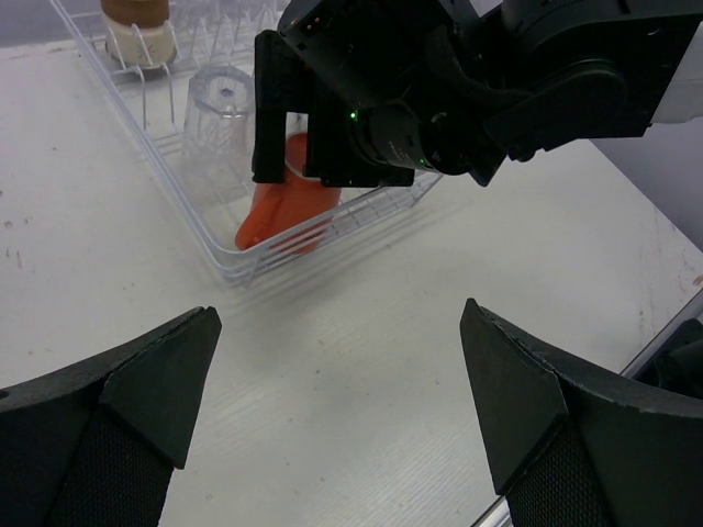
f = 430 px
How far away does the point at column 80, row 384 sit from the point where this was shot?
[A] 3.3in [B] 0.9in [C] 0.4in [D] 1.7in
[A] 3.3in

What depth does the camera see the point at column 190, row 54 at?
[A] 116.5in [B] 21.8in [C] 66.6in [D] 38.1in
[B] 21.8in

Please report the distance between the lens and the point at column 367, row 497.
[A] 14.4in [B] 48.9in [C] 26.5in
[A] 14.4in

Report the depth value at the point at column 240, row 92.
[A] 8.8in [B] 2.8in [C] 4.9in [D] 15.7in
[D] 15.7in

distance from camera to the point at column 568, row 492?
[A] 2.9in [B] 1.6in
[A] 2.9in

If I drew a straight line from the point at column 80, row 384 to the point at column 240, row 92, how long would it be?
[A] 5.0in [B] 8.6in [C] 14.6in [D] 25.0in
[C] 14.6in

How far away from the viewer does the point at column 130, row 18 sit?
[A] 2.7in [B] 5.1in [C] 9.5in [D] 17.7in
[D] 17.7in

